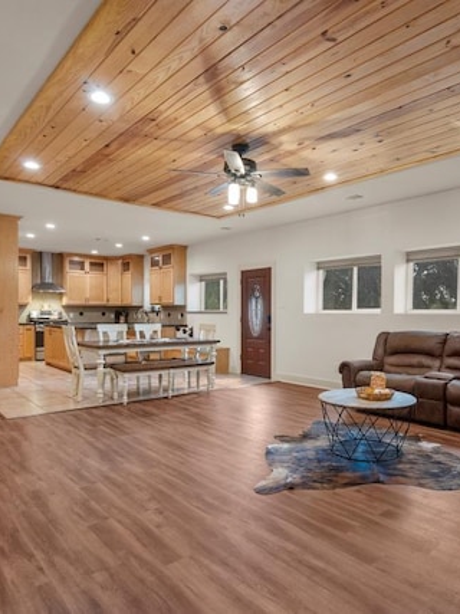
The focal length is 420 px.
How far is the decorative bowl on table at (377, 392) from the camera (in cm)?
342.8
